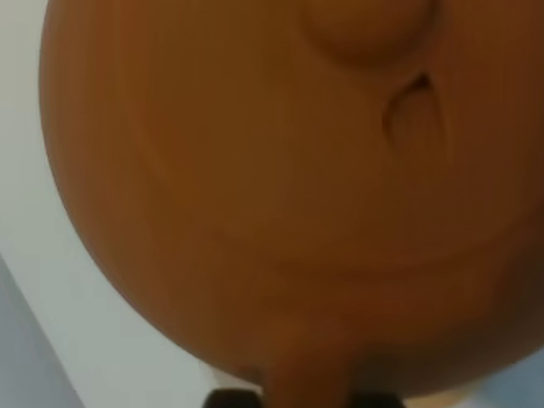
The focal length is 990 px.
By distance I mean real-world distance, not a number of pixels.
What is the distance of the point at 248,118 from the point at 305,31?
0.035 feet

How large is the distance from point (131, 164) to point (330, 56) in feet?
0.08

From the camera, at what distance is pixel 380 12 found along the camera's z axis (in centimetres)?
9.8

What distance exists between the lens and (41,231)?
39.0 centimetres

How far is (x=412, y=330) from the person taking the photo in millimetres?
104

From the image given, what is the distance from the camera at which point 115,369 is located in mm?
387

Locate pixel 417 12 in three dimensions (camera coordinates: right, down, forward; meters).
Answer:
(0.014, -0.019, 0.099)

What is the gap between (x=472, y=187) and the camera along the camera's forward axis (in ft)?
0.34

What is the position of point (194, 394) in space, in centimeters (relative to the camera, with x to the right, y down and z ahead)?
(-2.7, 6.7, 35.4)

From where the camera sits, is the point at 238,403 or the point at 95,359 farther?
the point at 95,359

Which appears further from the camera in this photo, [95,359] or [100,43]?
[95,359]

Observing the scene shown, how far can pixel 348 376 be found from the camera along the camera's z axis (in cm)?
10.3

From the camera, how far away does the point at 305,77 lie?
0.333 feet

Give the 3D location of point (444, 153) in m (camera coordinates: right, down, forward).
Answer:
(0.018, -0.005, 0.102)

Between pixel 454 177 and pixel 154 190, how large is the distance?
3.1 centimetres

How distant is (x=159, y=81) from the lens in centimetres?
10.3

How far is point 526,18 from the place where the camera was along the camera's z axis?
102 millimetres
